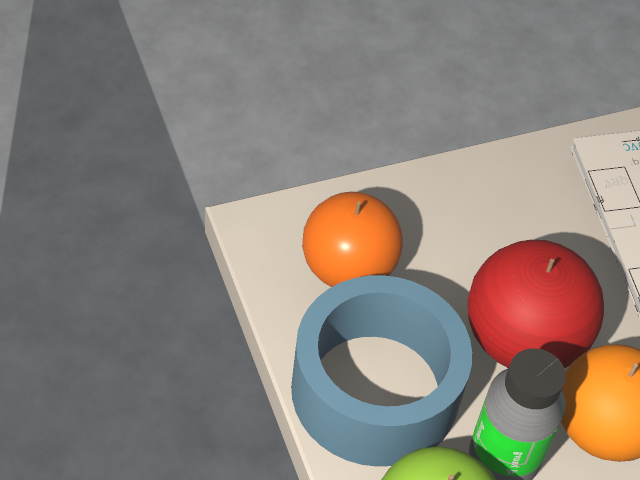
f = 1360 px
- What's the range from the camera to the bottle at (520, 416)? (Unit: inches)
- 28.4 inches
- Please tell me the depth of point (608, 235) as seen from the camera. (Unit: inches)
- 35.1 inches
- Between point (474, 22) and point (360, 323), which is further from where the shot was taken?
- point (474, 22)
- Does point (329, 419) appear closer to the camera than point (172, 42) in this picture?
- yes
